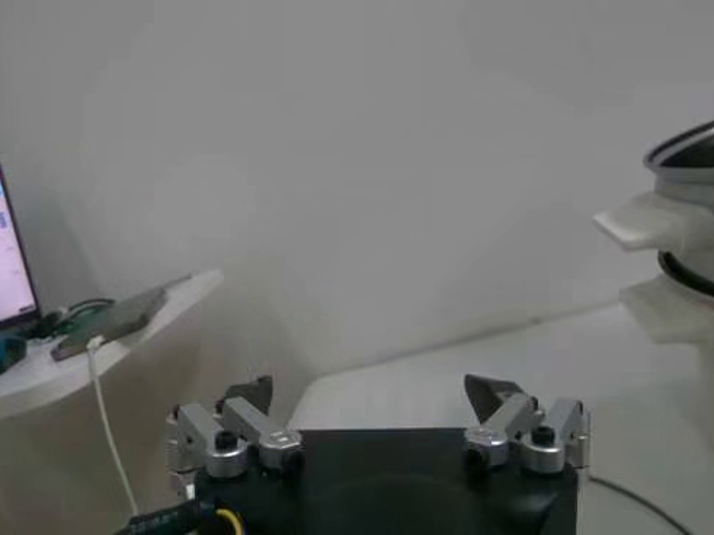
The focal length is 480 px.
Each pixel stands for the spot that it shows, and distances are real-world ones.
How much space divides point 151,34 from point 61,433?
0.716 m

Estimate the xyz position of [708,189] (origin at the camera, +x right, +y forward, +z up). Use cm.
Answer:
(18.4, 25.3, 4.1)

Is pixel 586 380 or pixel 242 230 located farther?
pixel 242 230

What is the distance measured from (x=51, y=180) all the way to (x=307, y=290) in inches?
17.13

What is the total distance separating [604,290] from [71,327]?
66.0 centimetres

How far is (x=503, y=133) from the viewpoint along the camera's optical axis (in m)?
0.601

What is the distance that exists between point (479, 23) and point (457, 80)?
6.7 cm

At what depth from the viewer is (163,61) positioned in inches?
25.56

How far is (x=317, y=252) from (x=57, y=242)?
16.98 inches

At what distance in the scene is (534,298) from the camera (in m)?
0.653

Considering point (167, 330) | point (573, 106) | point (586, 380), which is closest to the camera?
point (586, 380)

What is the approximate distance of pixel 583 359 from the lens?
1.747ft

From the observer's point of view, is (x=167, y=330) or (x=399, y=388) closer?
(x=399, y=388)

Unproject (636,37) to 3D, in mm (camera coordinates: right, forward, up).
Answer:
(318, 551, 262)

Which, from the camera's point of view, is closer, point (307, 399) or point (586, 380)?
point (586, 380)

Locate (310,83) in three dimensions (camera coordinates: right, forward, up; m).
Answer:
(-0.061, 0.624, 0.240)

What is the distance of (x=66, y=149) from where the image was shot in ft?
2.320

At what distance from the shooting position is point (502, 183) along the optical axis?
0.618 meters

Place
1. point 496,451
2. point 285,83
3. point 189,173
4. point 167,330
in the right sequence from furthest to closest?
point 167,330 → point 189,173 → point 285,83 → point 496,451

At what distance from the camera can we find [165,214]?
70.7 centimetres

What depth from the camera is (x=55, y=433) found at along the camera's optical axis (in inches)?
34.05

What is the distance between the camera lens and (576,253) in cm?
62.8

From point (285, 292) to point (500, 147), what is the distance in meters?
0.359
